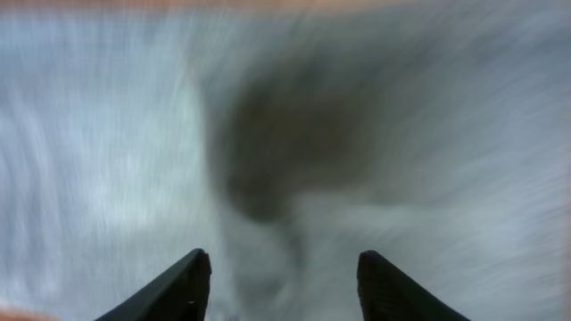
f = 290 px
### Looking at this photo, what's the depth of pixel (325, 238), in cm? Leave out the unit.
18.6

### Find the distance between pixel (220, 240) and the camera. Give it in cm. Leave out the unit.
19.7

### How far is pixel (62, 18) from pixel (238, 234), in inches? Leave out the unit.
7.0

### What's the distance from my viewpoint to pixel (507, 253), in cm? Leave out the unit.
17.1

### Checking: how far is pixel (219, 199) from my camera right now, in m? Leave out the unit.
0.191

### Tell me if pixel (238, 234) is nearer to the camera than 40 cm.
yes

